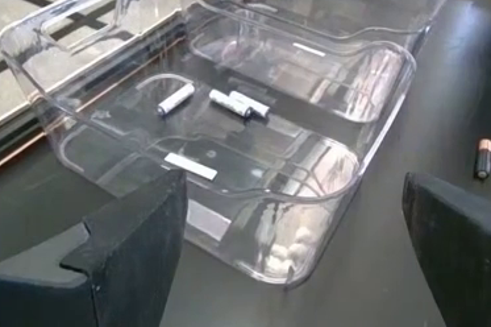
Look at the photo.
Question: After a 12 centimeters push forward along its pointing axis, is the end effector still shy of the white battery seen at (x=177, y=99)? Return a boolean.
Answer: true

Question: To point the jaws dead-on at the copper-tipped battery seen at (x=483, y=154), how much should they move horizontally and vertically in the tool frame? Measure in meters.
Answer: right: 0.187 meters / down: 0.100 meters

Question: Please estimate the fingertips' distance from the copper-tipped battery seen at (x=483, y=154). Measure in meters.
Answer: 0.322 meters

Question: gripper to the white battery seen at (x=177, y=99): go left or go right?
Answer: left

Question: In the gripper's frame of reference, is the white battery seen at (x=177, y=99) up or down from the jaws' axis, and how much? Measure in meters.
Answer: down: 0.064 meters

